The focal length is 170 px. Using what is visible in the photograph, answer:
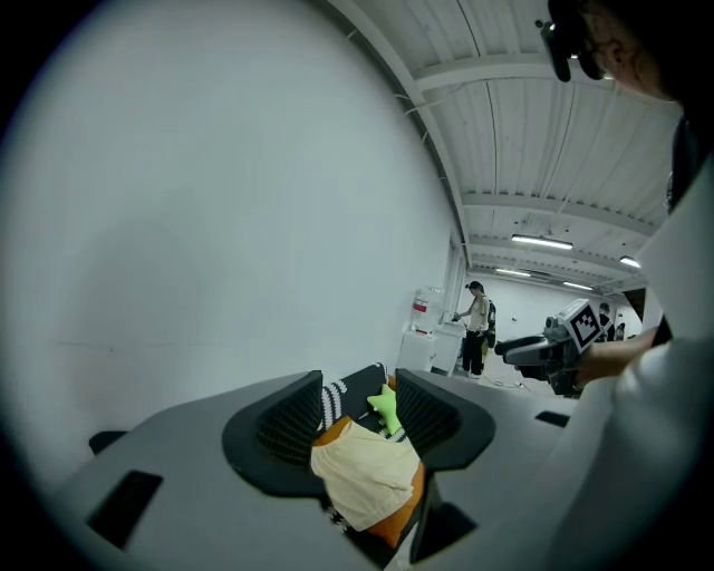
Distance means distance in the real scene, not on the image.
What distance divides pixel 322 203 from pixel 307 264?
264 millimetres

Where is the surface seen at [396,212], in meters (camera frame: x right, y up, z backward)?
(0.278, 0.532, -1.102)

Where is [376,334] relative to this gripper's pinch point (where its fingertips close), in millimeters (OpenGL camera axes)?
(129, -263, -1029)

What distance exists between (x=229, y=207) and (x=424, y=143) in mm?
1939

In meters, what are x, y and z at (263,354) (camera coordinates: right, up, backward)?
(-0.337, -0.239, -0.545)

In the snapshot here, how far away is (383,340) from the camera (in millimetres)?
1236

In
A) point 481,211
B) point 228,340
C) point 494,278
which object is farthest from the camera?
point 494,278

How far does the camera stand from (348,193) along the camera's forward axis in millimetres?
739

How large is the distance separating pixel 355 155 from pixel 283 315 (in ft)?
2.712

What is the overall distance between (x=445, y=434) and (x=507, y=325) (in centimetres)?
648.7

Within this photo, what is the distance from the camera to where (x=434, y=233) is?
1.844m

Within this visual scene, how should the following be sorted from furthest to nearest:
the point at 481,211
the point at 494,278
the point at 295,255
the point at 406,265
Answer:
1. the point at 494,278
2. the point at 481,211
3. the point at 406,265
4. the point at 295,255

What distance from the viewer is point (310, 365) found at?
0.726 meters

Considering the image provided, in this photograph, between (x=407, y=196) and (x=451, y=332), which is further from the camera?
(x=451, y=332)

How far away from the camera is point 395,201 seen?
106.9cm

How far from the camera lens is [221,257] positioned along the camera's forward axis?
405mm

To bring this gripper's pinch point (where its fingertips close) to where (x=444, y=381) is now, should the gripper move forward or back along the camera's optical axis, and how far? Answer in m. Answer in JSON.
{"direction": "back", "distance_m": 0.036}

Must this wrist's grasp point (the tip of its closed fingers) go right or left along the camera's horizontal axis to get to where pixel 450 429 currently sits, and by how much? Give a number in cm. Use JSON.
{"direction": "right", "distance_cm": 3.0}

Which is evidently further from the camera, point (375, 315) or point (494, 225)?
point (494, 225)

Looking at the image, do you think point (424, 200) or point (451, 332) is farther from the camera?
point (451, 332)

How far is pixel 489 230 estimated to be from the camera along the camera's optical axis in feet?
9.729

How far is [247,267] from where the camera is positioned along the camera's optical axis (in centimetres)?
46.9

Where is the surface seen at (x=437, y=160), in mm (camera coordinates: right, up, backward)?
(967, 1536, -1608)

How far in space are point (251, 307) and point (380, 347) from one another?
3.215 feet

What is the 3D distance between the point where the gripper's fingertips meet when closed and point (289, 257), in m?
0.554

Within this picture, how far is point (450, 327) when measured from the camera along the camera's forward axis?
2438mm

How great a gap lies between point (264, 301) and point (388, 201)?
93.3 cm
